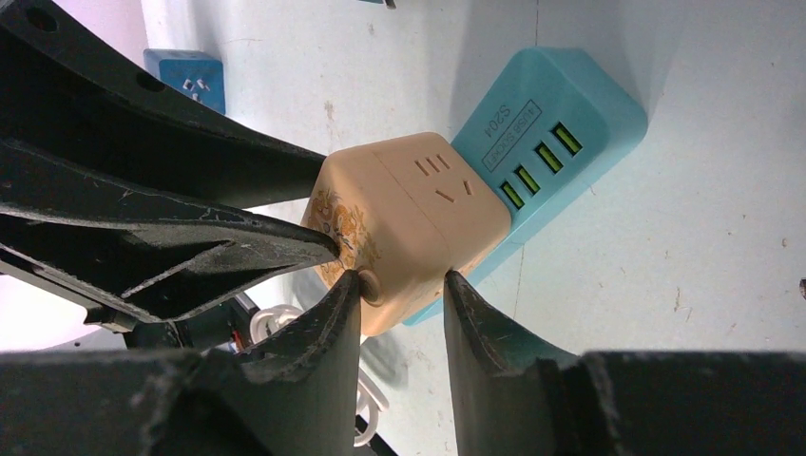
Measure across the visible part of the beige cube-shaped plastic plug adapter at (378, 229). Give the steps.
Actual span ≈ 7.2 cm
Edges: (319, 274), (466, 164)
Apparent span = √((466 - 319)² + (274 - 164)²) = 184 px
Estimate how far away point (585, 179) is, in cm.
15.0
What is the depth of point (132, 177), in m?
0.161
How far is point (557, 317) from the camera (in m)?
0.194
